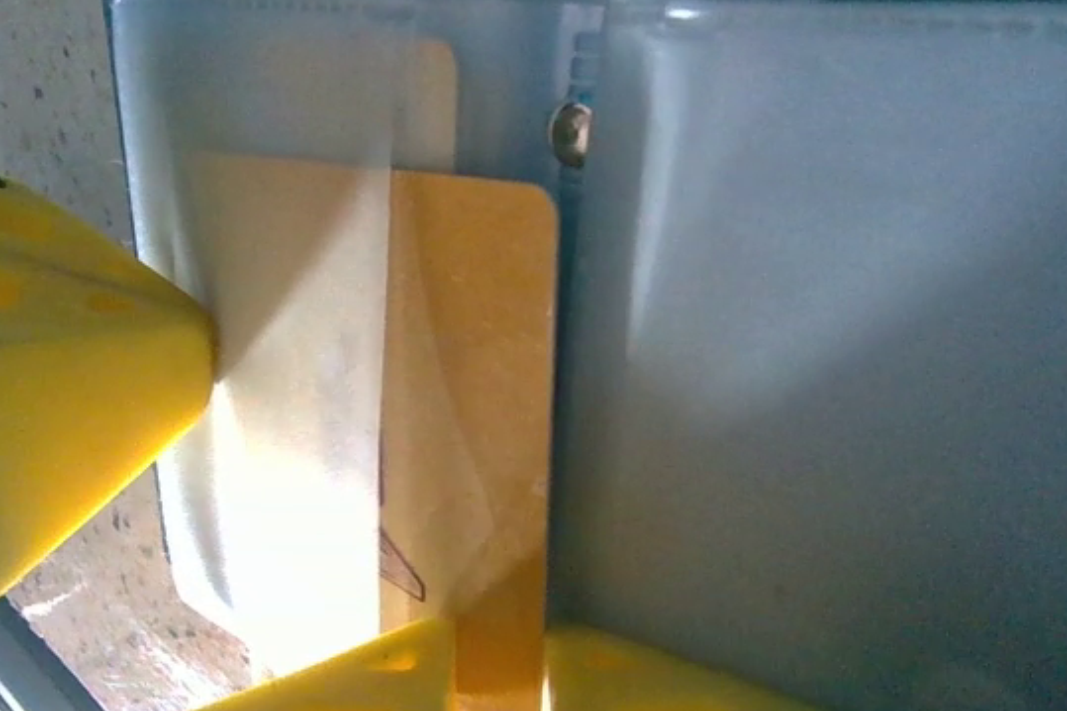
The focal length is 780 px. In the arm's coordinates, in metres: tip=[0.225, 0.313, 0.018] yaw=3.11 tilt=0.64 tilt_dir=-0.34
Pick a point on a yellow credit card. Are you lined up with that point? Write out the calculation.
Yellow credit card: at (474, 321)
Going straight down, the gripper lands at: (497, 656)
Error right in the picture ≈ -0.001 m
Error up in the picture ≈ 0.042 m
Picture right, in the arm's axes = (cos(yaw), sin(yaw)) = (cos(3.11), sin(3.11)) = (-1.000, 0.032)
Picture up, in the arm's axes = (-sin(yaw), cos(yaw)) = (-0.032, -1.000)
Move = error right × picture right + error up × picture up = -0.001 × (-1.000, 0.032) + 0.042 × (-0.032, -1.000) = (0.000, -0.042) m
Goal = tip + move = (0.225, 0.313) + (0.000, -0.042) = (0.225, 0.271) m
Length of the move = √(0.000² + (-0.042)²) = 0.042 m
Lined up (within 0.02 m)? 0.042 ≥ 0.02, so no
